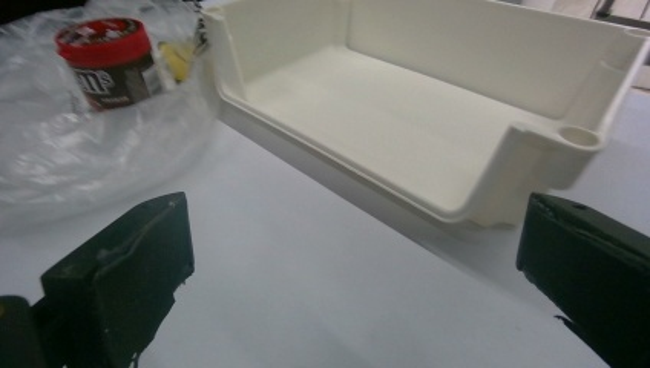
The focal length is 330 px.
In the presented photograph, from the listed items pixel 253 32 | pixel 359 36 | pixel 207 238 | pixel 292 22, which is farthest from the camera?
pixel 359 36

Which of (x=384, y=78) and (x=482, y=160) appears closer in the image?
(x=482, y=160)

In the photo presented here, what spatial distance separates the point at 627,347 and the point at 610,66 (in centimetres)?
29.2

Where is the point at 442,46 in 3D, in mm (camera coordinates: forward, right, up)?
(341, 121, 140)

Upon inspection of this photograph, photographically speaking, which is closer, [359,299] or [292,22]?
[359,299]

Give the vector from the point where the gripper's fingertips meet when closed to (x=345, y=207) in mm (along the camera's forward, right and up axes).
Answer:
(116, 6, -10)

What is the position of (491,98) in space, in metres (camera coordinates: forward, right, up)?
(0.330, 0.166, 0.084)

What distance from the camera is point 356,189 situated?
23.9 centimetres

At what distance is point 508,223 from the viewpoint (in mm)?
217

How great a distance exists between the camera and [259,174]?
251mm

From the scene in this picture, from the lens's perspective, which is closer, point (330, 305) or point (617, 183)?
point (330, 305)

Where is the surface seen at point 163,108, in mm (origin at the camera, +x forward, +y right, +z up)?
(236, -115, 54)

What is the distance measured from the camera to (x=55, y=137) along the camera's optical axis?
22.5 cm

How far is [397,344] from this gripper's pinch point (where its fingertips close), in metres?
0.095

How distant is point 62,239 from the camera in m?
0.204

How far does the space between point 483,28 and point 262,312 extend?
311 mm

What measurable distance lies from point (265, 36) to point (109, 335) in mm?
328

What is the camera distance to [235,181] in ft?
0.801

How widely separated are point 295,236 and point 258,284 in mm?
38

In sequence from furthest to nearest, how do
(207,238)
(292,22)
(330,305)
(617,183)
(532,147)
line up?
(292,22) > (617,183) > (207,238) > (330,305) > (532,147)

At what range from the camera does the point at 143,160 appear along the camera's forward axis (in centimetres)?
22.3

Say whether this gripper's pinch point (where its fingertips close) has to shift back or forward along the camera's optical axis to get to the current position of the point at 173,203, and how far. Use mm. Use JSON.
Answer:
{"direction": "back", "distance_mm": 35}

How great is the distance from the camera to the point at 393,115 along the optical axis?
12.12 inches

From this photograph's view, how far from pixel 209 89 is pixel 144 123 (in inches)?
2.69

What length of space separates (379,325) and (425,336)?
0.023 m

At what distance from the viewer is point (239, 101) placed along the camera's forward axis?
0.275 meters

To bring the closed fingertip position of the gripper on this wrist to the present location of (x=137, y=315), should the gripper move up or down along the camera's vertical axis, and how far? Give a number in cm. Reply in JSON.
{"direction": "down", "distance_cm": 1.9}
